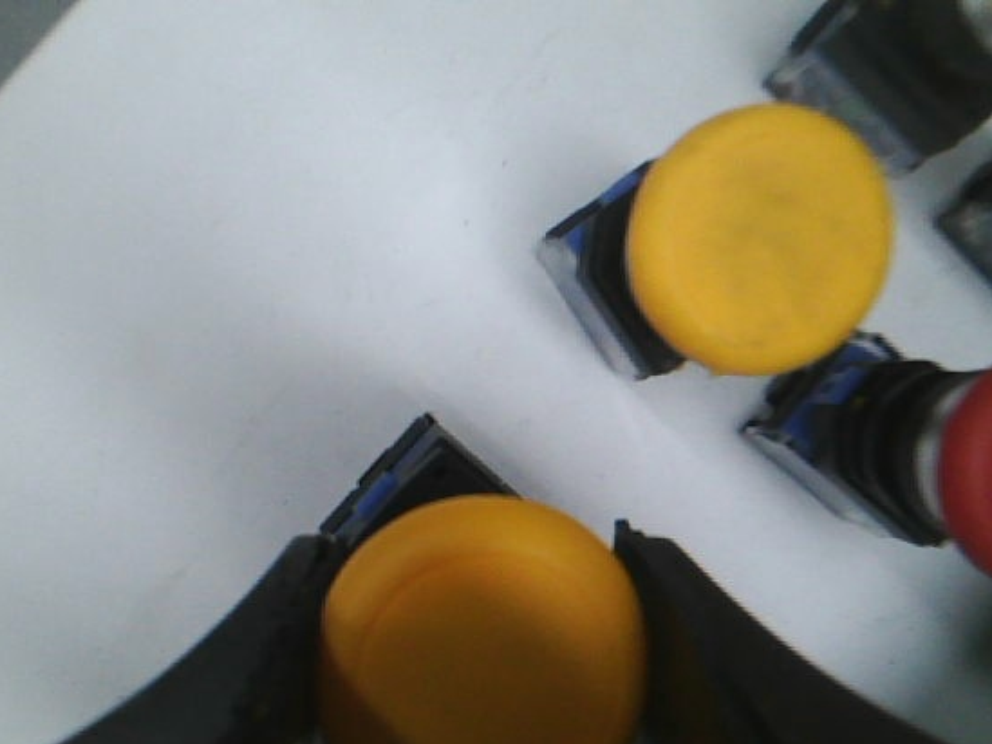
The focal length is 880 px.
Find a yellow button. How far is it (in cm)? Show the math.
Pixel: (759, 221)
Opposite edges: (758, 107), (758, 372)
Apparent size = 372 - 107 = 265 px
True size: about 3.6 cm
Distance = focal length * true size / apparent size = 880 * 3.6 / 265 = 12.0 cm
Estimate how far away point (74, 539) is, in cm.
19.2
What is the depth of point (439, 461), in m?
0.16
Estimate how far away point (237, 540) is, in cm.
19.5
